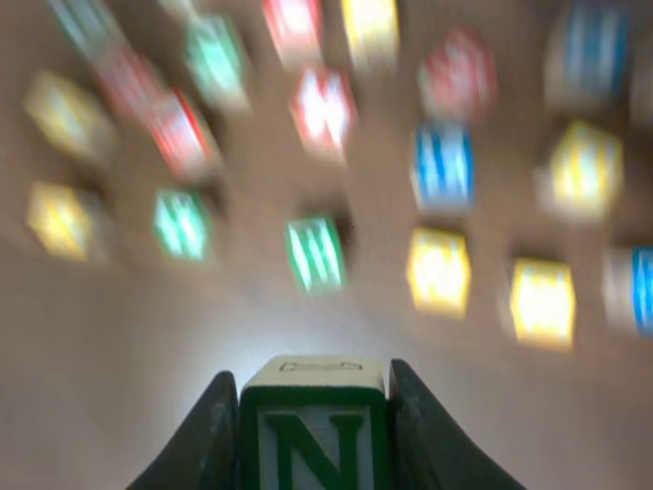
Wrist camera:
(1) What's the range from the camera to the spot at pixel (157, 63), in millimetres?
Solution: 318 mm
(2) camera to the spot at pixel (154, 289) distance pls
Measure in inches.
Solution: 12.3 in
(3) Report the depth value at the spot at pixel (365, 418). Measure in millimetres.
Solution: 78 mm
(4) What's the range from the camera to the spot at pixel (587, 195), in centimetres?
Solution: 25.8 cm
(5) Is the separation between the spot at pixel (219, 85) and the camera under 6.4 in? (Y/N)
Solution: N
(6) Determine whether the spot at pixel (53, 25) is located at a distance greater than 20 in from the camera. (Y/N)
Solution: N
